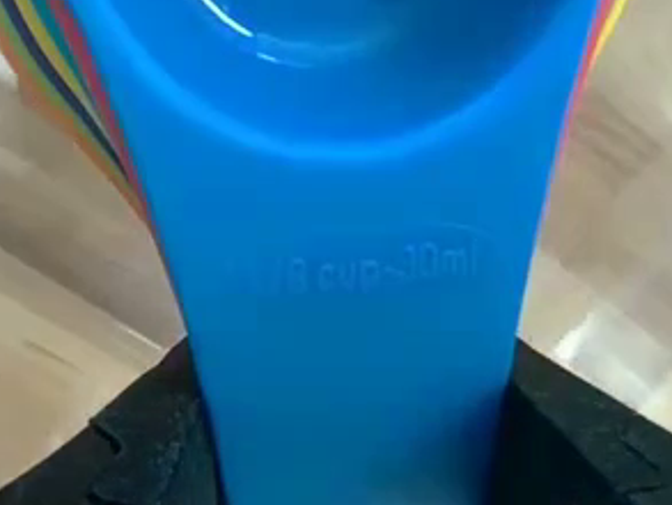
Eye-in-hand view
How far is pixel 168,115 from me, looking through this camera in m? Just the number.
0.065
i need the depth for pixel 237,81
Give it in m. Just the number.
0.070
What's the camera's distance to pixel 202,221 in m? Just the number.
0.070
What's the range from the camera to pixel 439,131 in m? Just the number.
0.070
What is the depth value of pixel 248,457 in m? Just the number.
0.086
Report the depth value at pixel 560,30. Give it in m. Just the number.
0.070
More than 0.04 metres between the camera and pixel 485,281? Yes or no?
yes
